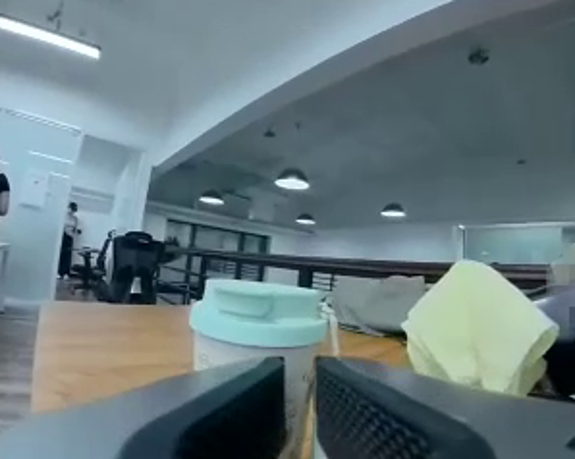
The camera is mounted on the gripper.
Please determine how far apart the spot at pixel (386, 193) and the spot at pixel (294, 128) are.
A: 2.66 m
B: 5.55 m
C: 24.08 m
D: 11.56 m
A
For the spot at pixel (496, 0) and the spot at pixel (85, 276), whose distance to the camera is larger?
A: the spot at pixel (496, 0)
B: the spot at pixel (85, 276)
B
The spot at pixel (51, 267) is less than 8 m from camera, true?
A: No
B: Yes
B
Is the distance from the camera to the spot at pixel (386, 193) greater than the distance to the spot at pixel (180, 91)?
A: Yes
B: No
A
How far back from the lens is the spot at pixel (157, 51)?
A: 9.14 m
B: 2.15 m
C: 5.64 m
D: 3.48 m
D
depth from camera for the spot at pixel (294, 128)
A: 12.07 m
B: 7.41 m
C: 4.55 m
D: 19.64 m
C
